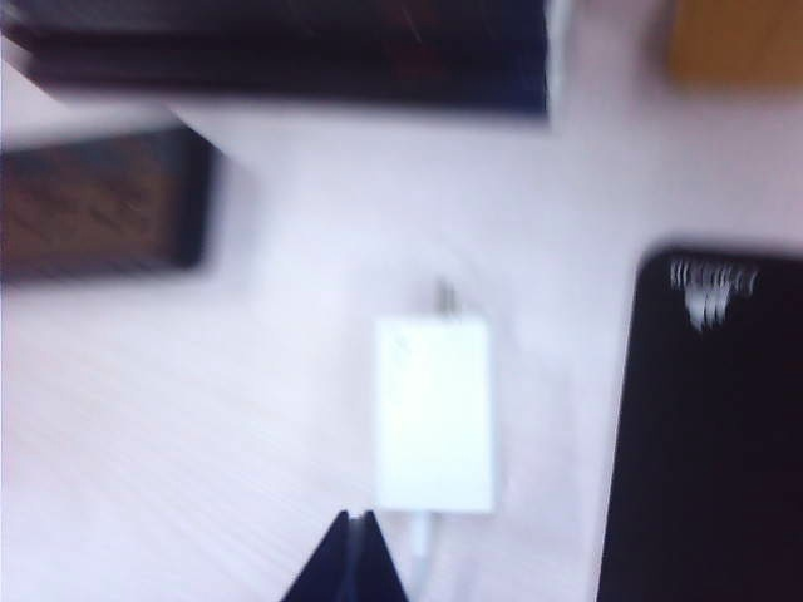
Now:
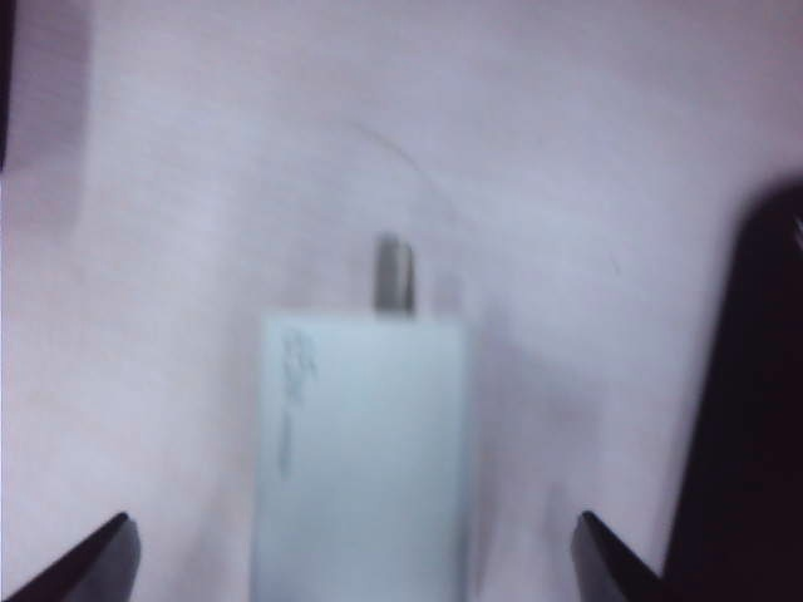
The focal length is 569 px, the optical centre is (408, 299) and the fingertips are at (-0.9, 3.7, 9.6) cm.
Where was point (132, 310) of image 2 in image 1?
[290, 339]
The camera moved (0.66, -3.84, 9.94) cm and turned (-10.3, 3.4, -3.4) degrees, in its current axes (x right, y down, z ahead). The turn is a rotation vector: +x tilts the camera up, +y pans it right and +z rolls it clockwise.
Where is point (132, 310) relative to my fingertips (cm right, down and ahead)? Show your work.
Match in image 1: (290, 339)
Lens distortion: small
Corrected for the turn = (290, 339) rotated by (10.3, -3.4, 3.4) degrees = (254, 228)
Disparity in x = 254 − 132 = 122 px
Pixels from centre = 254 − 408 = -154 px
Depth = (focal length × move right − pixels from centre × move ahead) ÷ disparity = (569 × 0.66 − (-154) × 9.94) ÷ 122 = (375.54 − (-1530.76)) ÷ 122 = 1906.3 ÷ 122 = 15.6 cm
Right of the camera = (x − centre x) × depth ÷ focal length = (132 − 408) × 15.6 ÷ 569 = -7.6 cm
Down from the camera = (y − centre y) × depth ÷ focal length = (310 − 299) × 15.6 ÷ 569 = 0.3 cm
From the fingertips = (right, down, depth) − fingertips = (-7.6, 0.3, 15.6) − (-0.9, 3.7, 9.6) = (-6.7, -3.4, 6.0) cm
Would closing now pinch that exact spot? no
